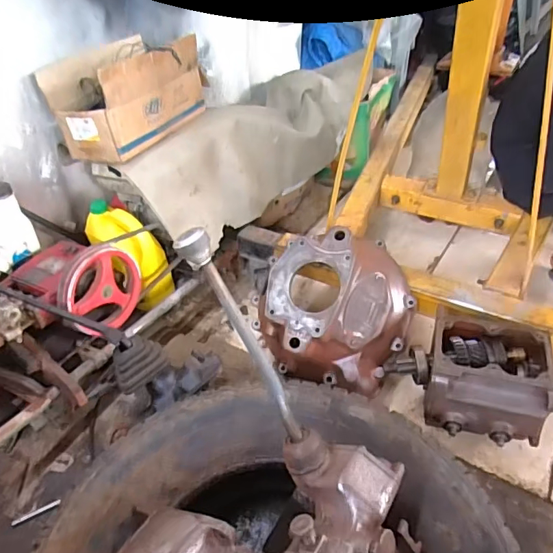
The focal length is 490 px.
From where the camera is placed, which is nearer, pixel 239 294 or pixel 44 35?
pixel 44 35

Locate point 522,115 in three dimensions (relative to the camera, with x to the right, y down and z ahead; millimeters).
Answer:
(606, -397, 1195)

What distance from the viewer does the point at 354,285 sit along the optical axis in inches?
38.92

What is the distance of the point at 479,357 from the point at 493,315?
0.545 ft

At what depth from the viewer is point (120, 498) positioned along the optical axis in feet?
2.435

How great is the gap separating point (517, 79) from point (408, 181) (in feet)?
1.245

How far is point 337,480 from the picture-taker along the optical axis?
24.86 inches

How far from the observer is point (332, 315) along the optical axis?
0.957 metres

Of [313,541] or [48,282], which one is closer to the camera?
[313,541]

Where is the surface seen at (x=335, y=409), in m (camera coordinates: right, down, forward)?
(0.100, 0.226, 0.823)

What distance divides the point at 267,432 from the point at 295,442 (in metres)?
0.161

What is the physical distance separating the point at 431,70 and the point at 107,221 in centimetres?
153.7

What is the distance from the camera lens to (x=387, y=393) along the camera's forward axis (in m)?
1.070

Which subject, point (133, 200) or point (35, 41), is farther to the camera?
point (133, 200)

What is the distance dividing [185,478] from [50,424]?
0.387 meters

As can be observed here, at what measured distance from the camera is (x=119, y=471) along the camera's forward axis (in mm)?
766

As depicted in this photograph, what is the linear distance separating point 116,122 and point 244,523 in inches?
32.87

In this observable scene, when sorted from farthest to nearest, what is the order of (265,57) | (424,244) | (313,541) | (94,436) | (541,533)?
(265,57) > (424,244) > (94,436) > (541,533) > (313,541)

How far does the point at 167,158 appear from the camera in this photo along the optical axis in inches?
45.06

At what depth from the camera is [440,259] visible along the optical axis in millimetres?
1429

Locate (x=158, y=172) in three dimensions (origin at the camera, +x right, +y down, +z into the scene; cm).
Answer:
(-27.4, -24.2, 112.8)

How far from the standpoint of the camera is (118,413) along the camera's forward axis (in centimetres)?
105.0

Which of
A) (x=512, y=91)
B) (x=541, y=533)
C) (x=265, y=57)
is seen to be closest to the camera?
(x=541, y=533)
